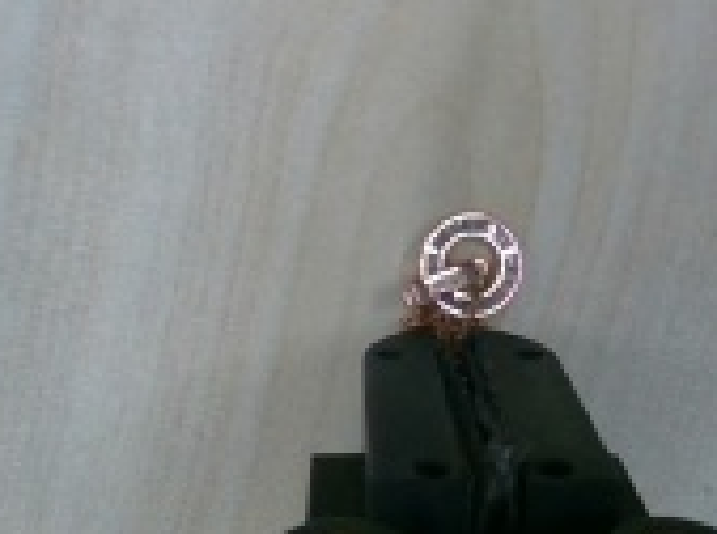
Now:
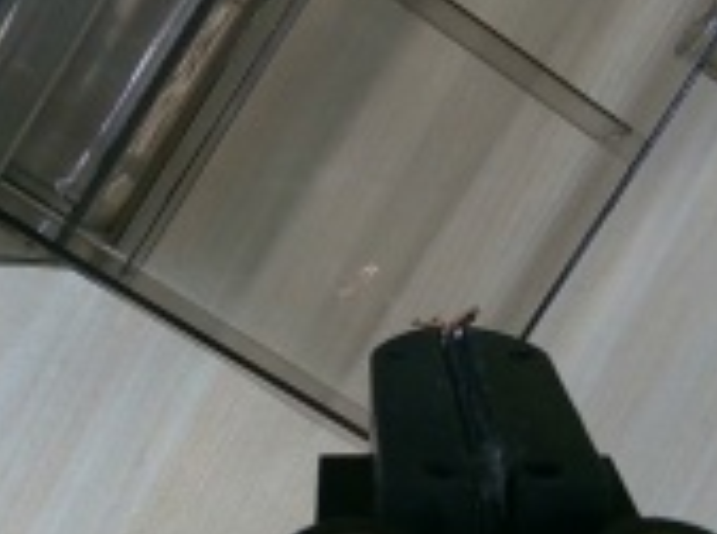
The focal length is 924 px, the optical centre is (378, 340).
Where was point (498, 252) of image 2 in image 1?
out of view
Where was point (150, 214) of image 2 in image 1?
out of view
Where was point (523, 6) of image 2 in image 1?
out of view
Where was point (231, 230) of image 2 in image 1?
out of view
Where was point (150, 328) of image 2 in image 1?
out of view
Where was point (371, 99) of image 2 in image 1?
out of view
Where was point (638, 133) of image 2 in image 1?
out of view
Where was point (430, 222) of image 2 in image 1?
out of view
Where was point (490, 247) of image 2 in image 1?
out of view
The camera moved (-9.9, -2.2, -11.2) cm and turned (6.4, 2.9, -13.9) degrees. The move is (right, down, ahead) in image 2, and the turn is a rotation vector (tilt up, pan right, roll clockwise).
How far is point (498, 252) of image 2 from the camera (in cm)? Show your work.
In image 1: out of view, so can't triangulate
Estimated depth ~ 21.7 cm
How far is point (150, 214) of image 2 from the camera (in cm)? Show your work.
In image 1: out of view, so can't triangulate
Estimated depth ~ 21.5 cm
